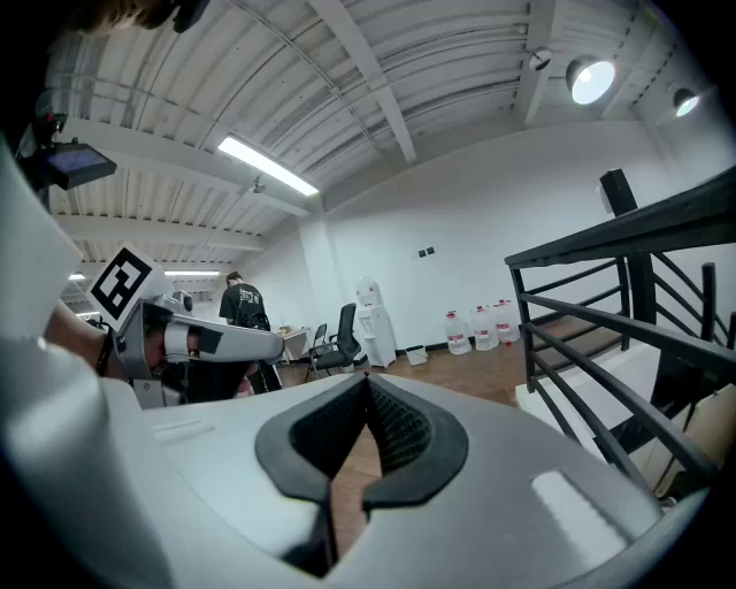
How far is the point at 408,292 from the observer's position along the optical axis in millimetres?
2236

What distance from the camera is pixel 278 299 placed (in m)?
3.052

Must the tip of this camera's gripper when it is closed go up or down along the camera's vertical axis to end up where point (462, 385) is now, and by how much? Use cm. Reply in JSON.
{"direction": "down", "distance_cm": 67.2}

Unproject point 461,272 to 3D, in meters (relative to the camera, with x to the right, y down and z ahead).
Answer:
(1.117, -0.236, 1.966)

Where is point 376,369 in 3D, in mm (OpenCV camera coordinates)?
(82, 923, 1949)

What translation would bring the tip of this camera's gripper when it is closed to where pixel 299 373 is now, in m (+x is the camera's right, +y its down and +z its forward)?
(-1.042, 1.174, 2.265)

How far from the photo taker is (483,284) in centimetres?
188.8

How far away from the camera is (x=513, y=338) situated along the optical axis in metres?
1.515

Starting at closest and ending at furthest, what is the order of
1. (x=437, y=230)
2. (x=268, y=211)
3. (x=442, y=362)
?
(x=442, y=362)
(x=437, y=230)
(x=268, y=211)

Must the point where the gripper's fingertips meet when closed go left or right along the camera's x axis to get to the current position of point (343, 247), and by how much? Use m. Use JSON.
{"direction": "left", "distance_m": 0.374}

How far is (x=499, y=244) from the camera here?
5.781ft

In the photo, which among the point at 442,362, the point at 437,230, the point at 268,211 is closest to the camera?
the point at 442,362

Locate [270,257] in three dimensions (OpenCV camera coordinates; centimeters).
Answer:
(-189.9, -66.2, 306.3)

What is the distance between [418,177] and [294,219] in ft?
6.874

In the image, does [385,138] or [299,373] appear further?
[299,373]

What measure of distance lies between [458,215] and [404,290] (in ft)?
3.810

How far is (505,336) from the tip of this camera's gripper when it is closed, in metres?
2.118

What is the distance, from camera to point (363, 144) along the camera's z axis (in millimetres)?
1876

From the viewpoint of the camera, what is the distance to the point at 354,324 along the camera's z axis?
2.287m

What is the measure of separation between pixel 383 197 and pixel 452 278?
4.579 feet

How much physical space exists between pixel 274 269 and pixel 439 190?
9.946 feet

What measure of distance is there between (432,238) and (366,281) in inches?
40.78

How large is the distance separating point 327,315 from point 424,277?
58.66 inches

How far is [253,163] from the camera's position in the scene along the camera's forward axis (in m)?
1.176

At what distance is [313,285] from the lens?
257.5 cm

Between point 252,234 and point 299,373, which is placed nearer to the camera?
point 299,373
